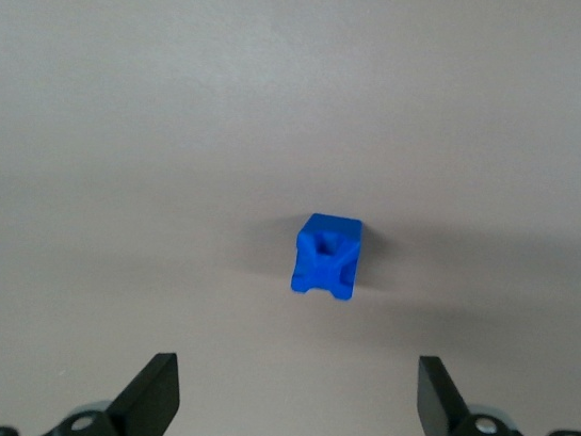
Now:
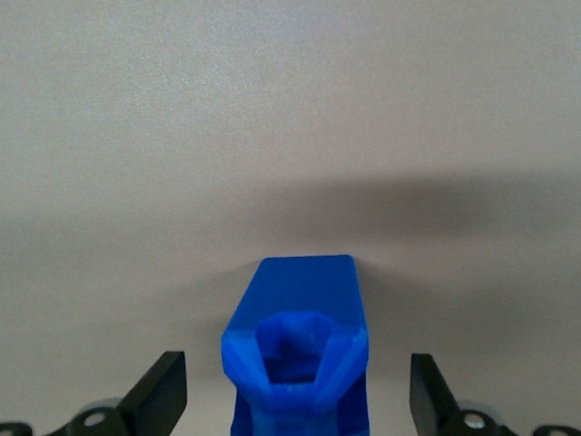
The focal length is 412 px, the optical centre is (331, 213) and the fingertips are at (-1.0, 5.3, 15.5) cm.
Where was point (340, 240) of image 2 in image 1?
[356, 212]
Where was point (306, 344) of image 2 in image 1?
[331, 247]
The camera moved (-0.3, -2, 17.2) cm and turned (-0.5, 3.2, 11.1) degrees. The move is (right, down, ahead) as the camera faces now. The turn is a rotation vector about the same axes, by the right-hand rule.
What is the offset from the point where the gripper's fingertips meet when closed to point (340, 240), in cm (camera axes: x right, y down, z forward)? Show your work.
Match in image 1: (356, 212)
Lens distortion: small
Corrected for the turn = (356, 212) rotated by (0.5, -3.2, -11.1) degrees = (332, 206)
Parallax in y = 206 - 240 = -34 px
Pixels from centre = 206 - 213 = -7 px
Depth = (focal length · move down - pixels from centre · move ahead) / parallax = (412 · (-2) - (-7) · 17.2) / (-34) = (-824 - (-120.4)) / (-34) = -703.6 / (-34) = 20.7 cm
Right of the camera = (x - centre x) · depth / focal length = (340 - 331) · 20.7 / 412 = 0.5 cm
Down from the camera = (y - centre y) · depth / focal length = (240 - 213) · 20.7 / 412 = 1.4 cm
From the fingertips = (right, down, depth) - fingertips = (0.5, 1.4, 20.7) - (-1.0, 5.3, 15.5) = (1.5, -3.9, 5.2) cm
Would closing now pinch that exact spot? no
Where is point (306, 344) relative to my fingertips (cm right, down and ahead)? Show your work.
Match in image 1: (331, 247)
Lens distortion: small
Corrected for the turn = (331, 247) rotated by (0.5, -3.2, -11.1) degrees = (314, 245)
Parallax in y = 245 - 344 = -99 px
Pixels from centre = 245 - 213 = 32 px
Depth = (focal length · move down - pixels from centre · move ahead) / parallax = (412 · (-2) - 32 · 17.2) / (-99) = (-824 - 550.4) / (-99) = -1374.4 / (-99) = 13.9 cm
Right of the camera = (x - centre x) · depth / focal length = (306 - 331) · 13.9 / 412 = -0.8 cm
Down from the camera = (y - centre y) · depth / focal length = (344 - 213) · 13.9 / 412 = 4.4 cm
From the fingertips = (right, down, depth) - fingertips = (-0.8, 4.4, 13.9) - (-1.0, 5.3, 15.5) = (0.2, -0.9, -1.6) cm
Would closing now pinch that exact spot? maybe
